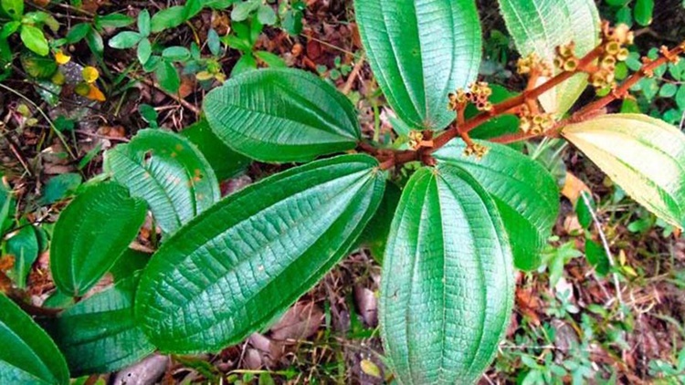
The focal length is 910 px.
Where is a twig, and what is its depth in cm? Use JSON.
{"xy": [353, 75], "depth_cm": 68.8}
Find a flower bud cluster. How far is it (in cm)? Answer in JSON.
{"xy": [611, 54], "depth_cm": 38.3}
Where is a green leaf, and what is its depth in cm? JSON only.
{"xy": [256, 254], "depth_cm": 44.9}
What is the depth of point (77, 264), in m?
0.480
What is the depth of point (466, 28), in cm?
48.0
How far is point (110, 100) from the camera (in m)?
0.640
